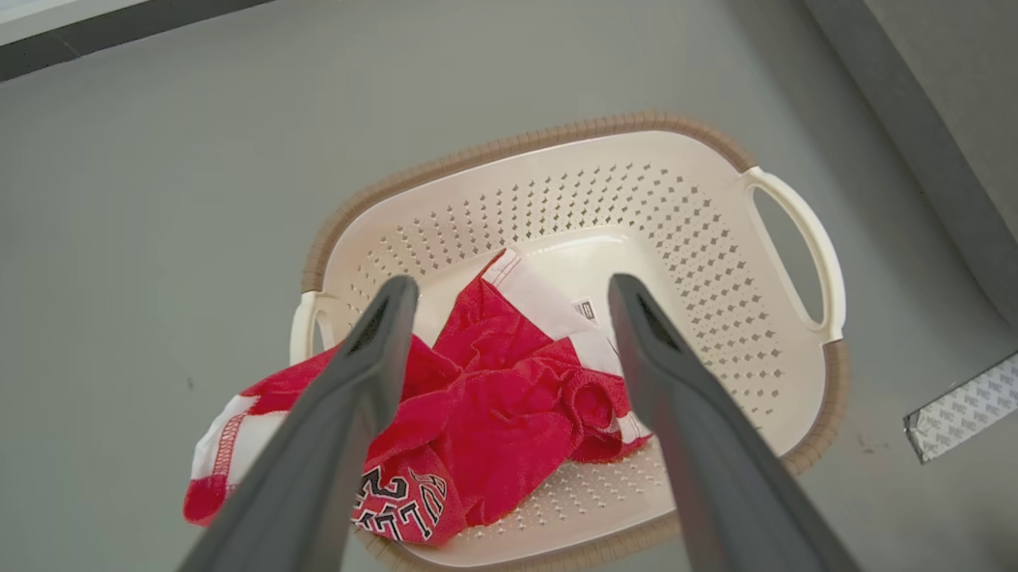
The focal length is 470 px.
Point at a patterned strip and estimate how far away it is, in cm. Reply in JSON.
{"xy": [983, 404], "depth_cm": 41.3}
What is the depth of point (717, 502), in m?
0.061
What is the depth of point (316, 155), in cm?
46.5
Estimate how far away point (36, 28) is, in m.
0.436
